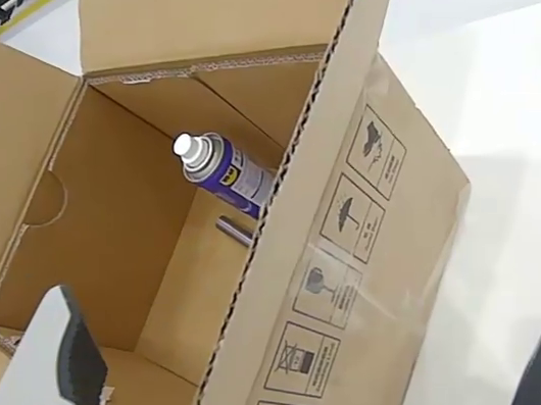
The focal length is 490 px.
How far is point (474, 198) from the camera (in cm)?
35.9
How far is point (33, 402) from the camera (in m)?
0.08
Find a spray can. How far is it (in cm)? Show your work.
Location: (220, 167)
Opposite edges: (209, 192), (235, 147)
Size in pixels = √((235 - 209)² + (192 - 147)²) = 52 px
True size ≈ 4.2 cm
Depth = focal length × true size / size in pixels = 490 × 4.2 / 52 = 39.6 cm
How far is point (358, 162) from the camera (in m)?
0.25
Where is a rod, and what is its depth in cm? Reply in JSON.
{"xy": [234, 226], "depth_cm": 46.7}
